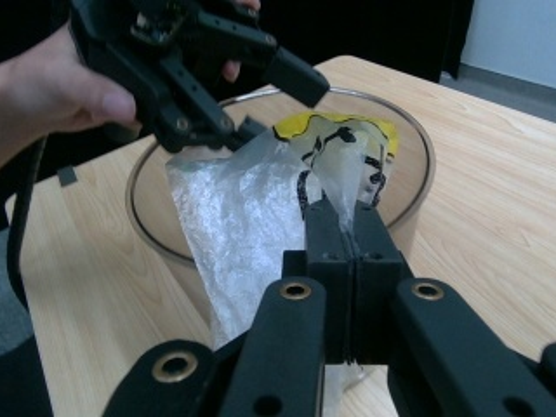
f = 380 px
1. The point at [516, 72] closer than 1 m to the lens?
no
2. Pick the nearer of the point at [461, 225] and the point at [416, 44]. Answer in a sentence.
Between the point at [461, 225] and the point at [416, 44], the one closer to the camera is the point at [461, 225].
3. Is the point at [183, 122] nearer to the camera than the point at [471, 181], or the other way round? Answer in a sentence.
Depth-wise, of the point at [471, 181] and the point at [183, 122], the nearer is the point at [183, 122].
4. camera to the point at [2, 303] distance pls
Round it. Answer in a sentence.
From the viewpoint of this photo, the point at [2, 303] is 1.2 m away.
